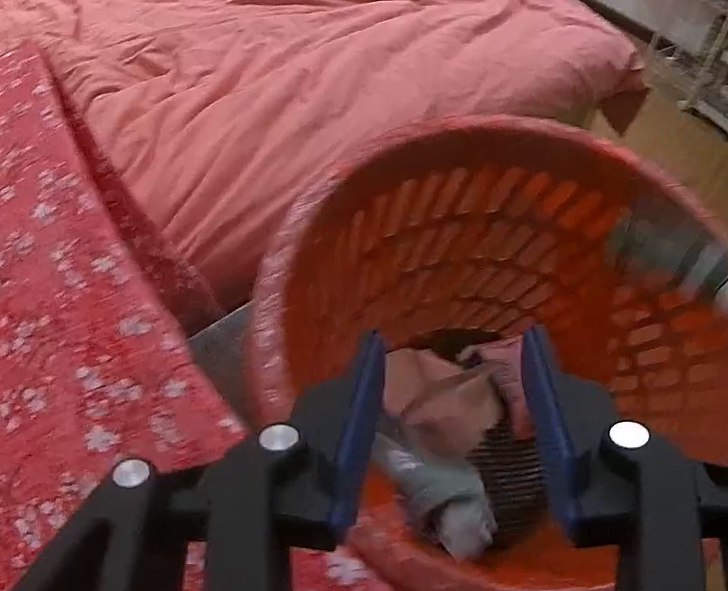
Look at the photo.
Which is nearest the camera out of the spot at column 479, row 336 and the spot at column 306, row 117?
spot at column 479, row 336

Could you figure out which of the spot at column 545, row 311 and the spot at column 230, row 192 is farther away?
spot at column 230, row 192

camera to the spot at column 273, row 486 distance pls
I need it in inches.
3

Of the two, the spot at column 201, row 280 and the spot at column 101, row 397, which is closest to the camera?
spot at column 101, row 397

